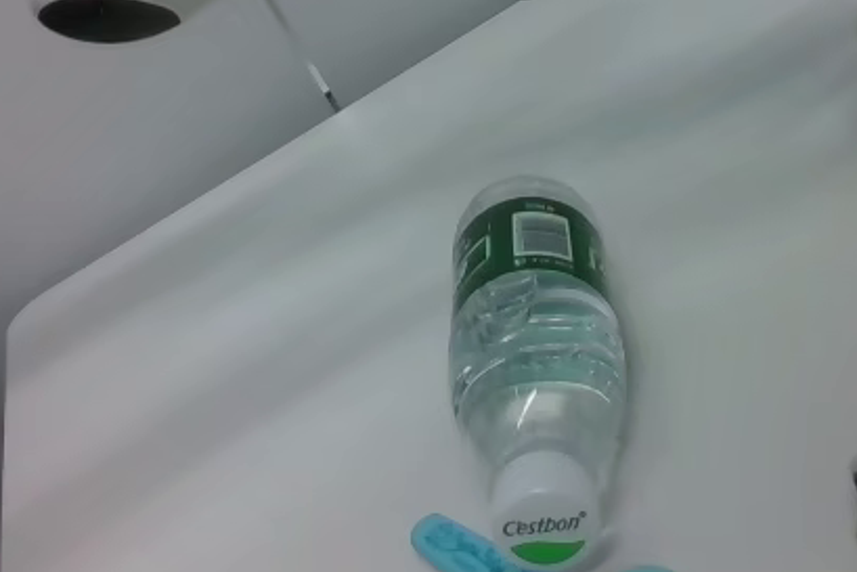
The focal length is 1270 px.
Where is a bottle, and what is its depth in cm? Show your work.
Position in the image: (535, 340)
Edges: (451, 374), (625, 374)
Apparent size = 625 − 451 = 174 px
Real size ≈ 5.7 cm
Depth = focal length × real size ÷ apparent size = 1270 × 5.7 ÷ 174 = 41.6 cm
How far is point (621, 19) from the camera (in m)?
0.761
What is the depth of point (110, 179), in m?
0.830
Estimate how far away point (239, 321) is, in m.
0.642
